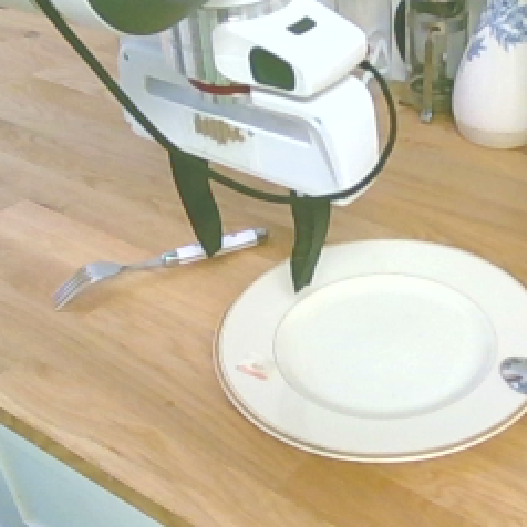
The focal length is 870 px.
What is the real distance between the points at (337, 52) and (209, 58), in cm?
7.7
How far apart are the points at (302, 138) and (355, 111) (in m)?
0.040
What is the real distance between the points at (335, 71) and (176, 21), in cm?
10.6
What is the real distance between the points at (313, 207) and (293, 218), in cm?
2.2
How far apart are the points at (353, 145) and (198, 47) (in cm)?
10.8
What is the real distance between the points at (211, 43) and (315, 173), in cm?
10.2
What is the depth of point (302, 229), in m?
0.607
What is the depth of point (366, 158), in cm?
55.3
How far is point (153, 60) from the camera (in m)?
0.581
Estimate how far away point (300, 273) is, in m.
0.636
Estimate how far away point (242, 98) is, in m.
0.561
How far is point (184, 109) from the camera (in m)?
0.592
